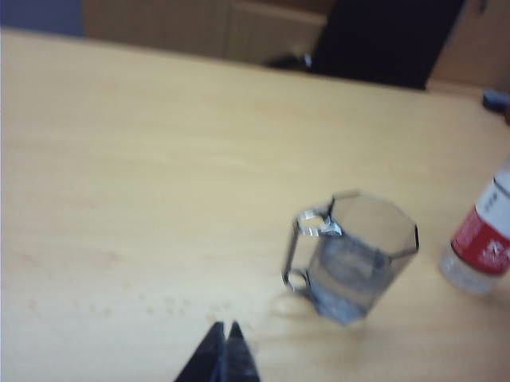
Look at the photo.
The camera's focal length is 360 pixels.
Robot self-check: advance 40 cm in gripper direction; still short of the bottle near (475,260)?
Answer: no
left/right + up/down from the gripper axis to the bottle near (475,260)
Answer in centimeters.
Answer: right by 24.4 cm; down by 18.3 cm
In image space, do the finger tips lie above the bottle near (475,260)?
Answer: no
